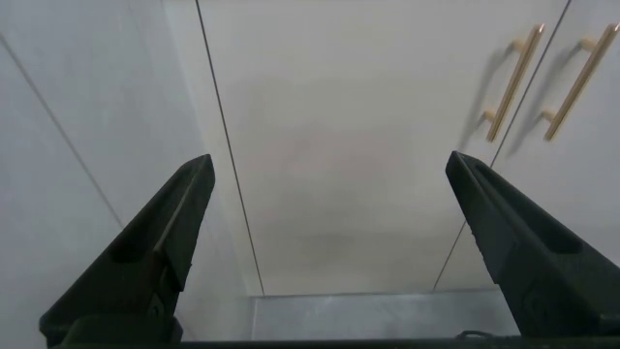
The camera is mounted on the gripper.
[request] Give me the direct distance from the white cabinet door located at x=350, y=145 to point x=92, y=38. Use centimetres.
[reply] 30.7
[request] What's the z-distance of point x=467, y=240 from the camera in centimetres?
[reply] 62.5
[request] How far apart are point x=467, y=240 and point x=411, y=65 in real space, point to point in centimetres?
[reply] 42.3
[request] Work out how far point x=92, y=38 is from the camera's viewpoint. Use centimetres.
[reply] 19.1
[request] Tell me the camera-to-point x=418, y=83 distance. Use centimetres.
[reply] 36.8
